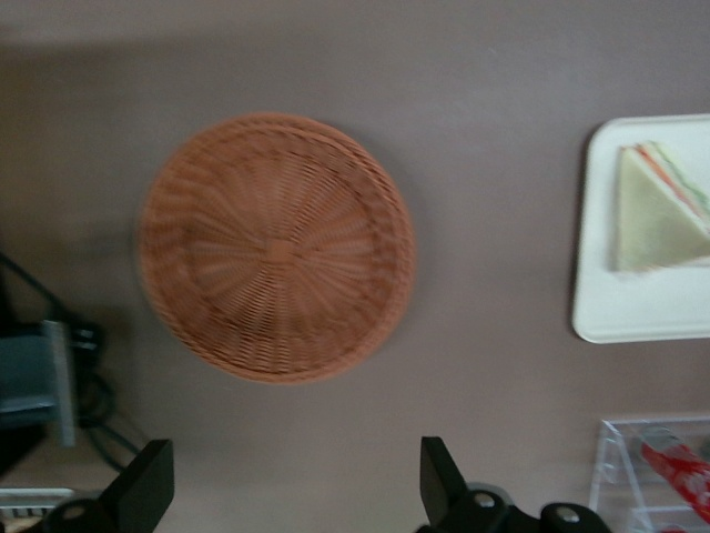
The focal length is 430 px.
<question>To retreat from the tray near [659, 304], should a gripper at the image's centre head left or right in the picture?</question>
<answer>Left.</answer>
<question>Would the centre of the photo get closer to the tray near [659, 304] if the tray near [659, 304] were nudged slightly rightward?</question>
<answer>No.</answer>
